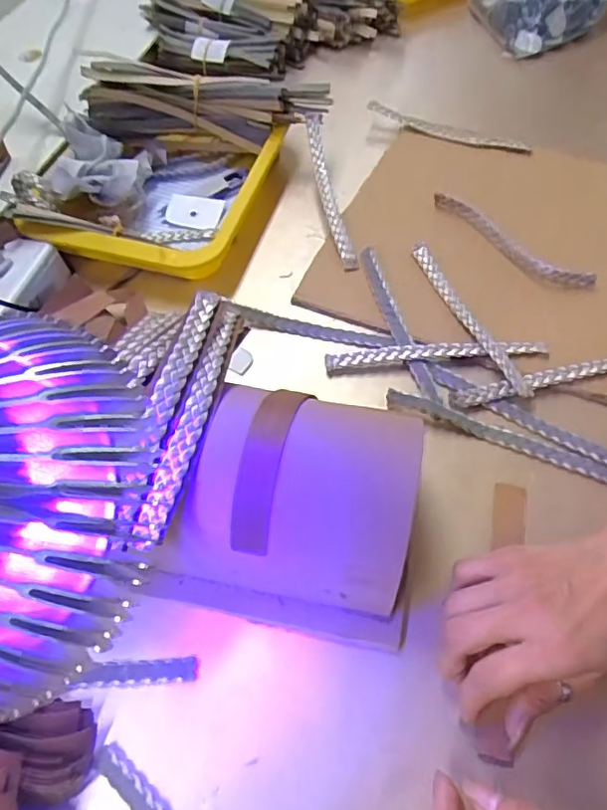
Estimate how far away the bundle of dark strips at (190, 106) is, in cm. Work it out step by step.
Endpoints: (82, 76), (332, 106)
True size ~ 25.1 cm
Size in pixels = sqrt((332 - 82)**2 + (106 - 76)**2) = 252 px
Focal length ~ 560 px
Distance = focal length * true size / size in pixels = 560 * 25.1 / 252 = 55.8 cm
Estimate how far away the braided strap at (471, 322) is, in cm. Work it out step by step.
Endpoints: (413, 248), (529, 397)
True size ~ 15.5 cm
Size in pixels = sqrt((529 - 413)**2 + (397 - 248)**2) = 189 px
Distance = focal length * true size / size in pixels = 560 * 15.5 / 189 = 45.9 cm
